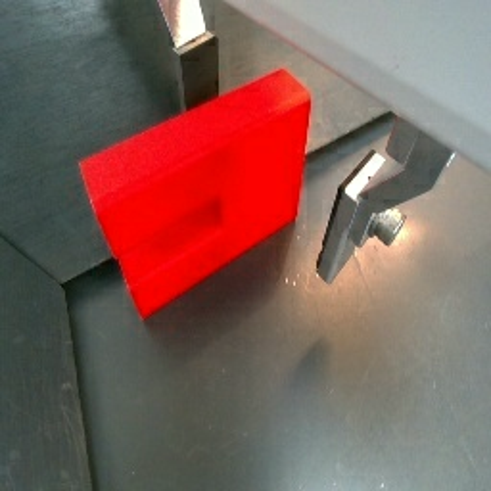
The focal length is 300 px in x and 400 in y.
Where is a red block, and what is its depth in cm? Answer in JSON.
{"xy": [185, 196], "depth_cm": 12.8}
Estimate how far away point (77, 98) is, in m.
0.15
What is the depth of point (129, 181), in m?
0.11
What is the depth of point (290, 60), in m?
0.19
